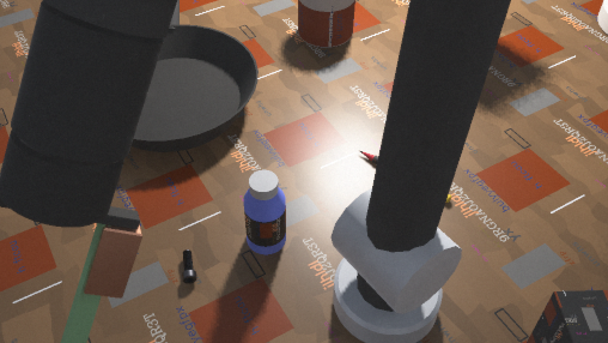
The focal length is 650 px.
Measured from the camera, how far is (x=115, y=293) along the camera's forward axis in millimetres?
363

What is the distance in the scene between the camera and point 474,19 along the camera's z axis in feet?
1.307

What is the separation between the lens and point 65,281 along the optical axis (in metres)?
0.691

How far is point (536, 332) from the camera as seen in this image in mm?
594

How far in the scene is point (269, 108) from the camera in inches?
34.55

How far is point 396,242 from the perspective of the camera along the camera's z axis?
1.833 feet

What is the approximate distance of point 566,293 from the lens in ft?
1.812
